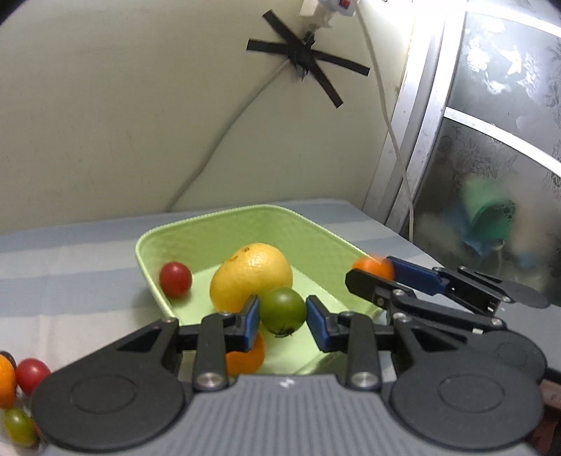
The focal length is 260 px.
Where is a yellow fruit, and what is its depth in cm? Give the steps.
Position in the image: (258, 268)
Edges: (210, 294), (285, 258)
Apparent span = √((285 − 210)² + (294 − 258)²) = 83 px
Real span ≈ 5.9 cm
Depth = focal length × real span ÷ apparent span = 260 × 5.9 ÷ 83 = 18.5 cm
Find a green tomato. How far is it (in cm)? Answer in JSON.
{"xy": [283, 312], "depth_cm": 13.3}
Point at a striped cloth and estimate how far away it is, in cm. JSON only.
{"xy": [74, 292], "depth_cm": 18.0}
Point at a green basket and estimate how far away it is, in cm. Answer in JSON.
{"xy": [320, 259], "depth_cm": 26.1}
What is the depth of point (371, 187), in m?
0.56
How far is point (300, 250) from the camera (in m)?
0.28
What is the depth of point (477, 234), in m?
0.41
